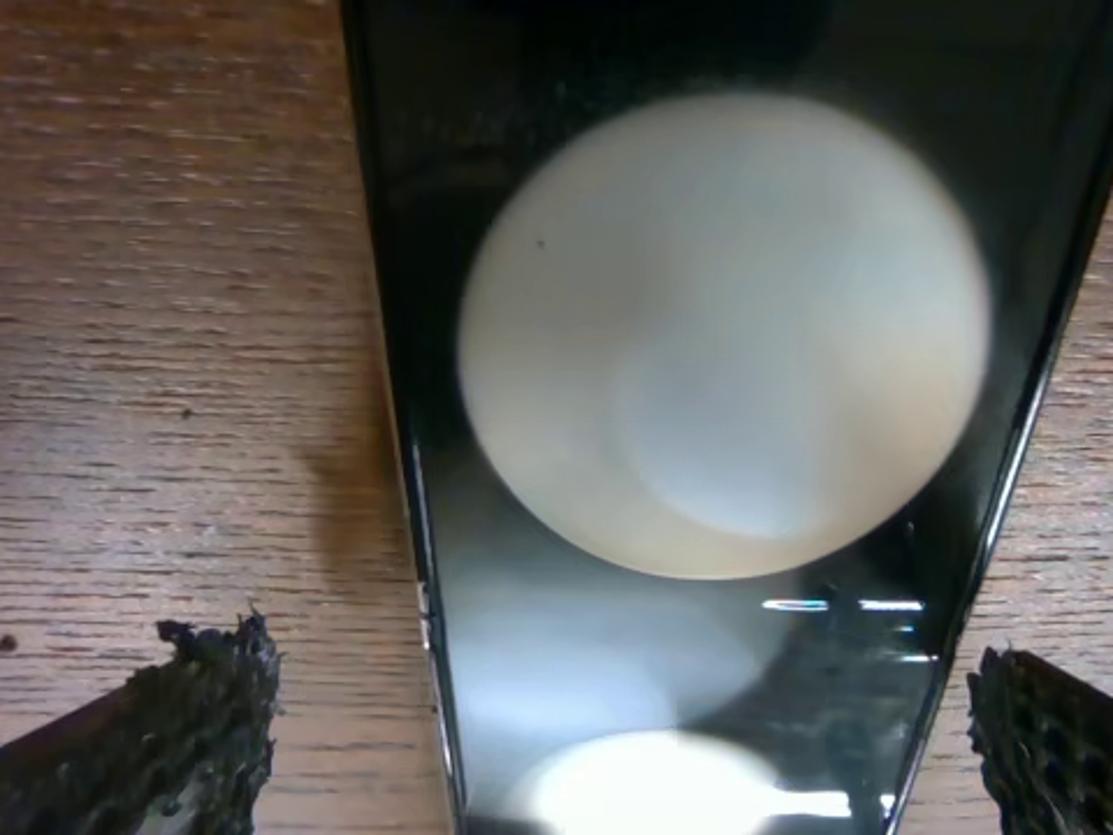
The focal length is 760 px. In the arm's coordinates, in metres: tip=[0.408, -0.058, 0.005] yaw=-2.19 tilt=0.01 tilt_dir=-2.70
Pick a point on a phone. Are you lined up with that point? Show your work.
Phone: pixel (736, 694)
Where the gripper would land: (633, 646)
Error right in the picture: about 0.015 m
Error up in the picture: about -0.009 m
Picture right, in the arm's axes = (cos(yaw), sin(yaw)) = (cos(-2.19), sin(-2.19)) = (-0.580, -0.814)
Picture up, in the arm's axes = (-sin(yaw), cos(yaw)) = (0.814, -0.580)
Move = error right * picture right + error up * picture up = 0.015 * (-0.580, -0.814) + (-0.009) * (0.814, -0.580) = (-0.016, -0.007) m
Goal = tip + move = (0.408, -0.058) + (-0.016, -0.007) = (0.392, -0.065) m
Length of the move = sqrt((-0.016)^2 + (-0.007)^2) = 0.017 m
Lined up (within 0.02 m)? 0.017 < 0.02, so yes
